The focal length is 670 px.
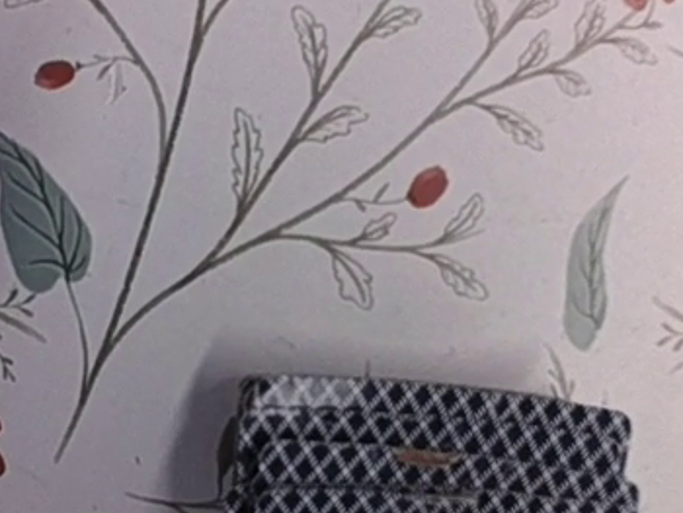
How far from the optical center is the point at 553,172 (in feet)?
0.382

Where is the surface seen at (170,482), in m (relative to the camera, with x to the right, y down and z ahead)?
(-0.032, 0.042, 0.117)

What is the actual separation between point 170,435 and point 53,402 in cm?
2.4

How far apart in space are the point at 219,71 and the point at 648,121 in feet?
0.262

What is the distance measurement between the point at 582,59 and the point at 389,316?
0.060 meters

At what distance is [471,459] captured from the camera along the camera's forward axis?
97 millimetres

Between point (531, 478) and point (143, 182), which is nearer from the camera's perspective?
point (531, 478)

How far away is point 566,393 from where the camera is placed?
0.118m

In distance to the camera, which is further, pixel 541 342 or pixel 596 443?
pixel 541 342

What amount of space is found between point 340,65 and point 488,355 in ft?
0.191

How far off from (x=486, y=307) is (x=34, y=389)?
0.086 m

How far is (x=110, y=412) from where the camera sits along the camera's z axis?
116 mm

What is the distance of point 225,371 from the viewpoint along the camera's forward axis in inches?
4.58

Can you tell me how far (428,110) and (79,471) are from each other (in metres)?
0.094

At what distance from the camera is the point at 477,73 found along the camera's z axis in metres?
0.116

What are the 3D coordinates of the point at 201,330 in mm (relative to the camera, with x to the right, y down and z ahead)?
(-25, 13, 116)

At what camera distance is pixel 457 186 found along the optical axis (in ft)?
0.381

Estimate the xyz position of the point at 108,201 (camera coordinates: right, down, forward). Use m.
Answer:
(-0.042, -0.010, 0.115)

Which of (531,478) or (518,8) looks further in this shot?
(518,8)

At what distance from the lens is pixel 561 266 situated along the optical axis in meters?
0.117

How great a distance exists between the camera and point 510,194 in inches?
4.58
